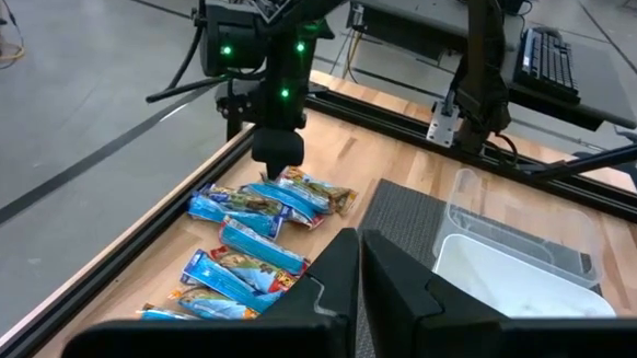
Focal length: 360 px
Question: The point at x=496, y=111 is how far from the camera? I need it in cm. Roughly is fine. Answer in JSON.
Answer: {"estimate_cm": 63}

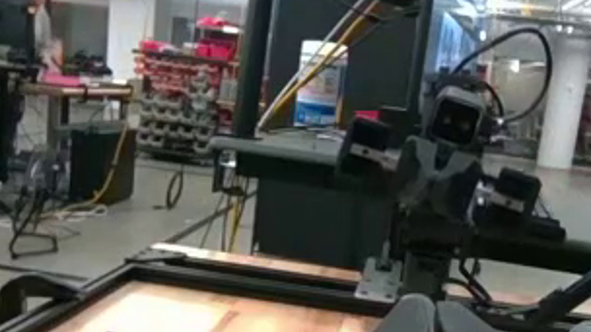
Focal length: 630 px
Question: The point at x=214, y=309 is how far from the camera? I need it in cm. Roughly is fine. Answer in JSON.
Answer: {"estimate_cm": 55}

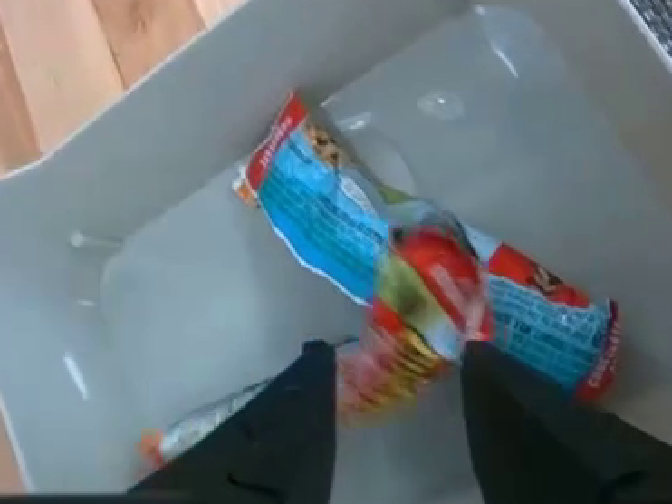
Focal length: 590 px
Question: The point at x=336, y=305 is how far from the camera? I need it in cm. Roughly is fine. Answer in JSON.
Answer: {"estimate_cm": 18}

